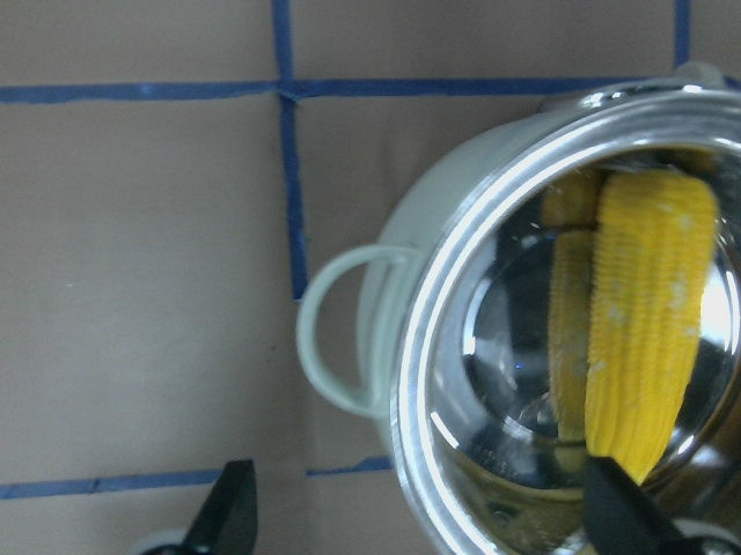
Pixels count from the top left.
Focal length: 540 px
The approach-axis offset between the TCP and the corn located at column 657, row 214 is 9.3 centimetres.
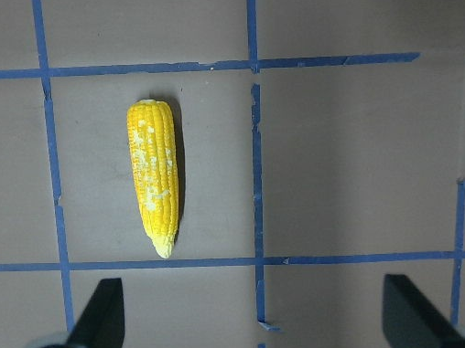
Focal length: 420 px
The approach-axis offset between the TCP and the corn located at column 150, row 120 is 29.0 centimetres.
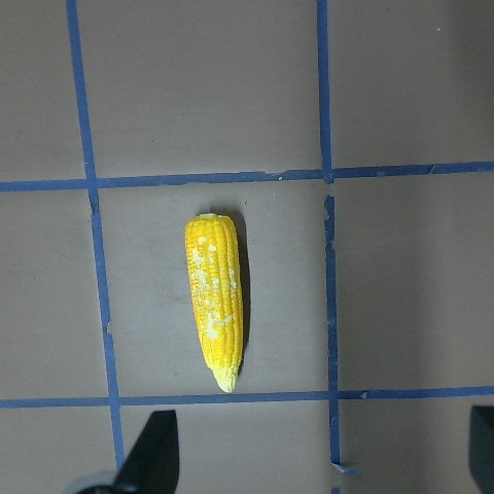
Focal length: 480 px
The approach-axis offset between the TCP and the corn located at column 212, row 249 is 28.8 centimetres.
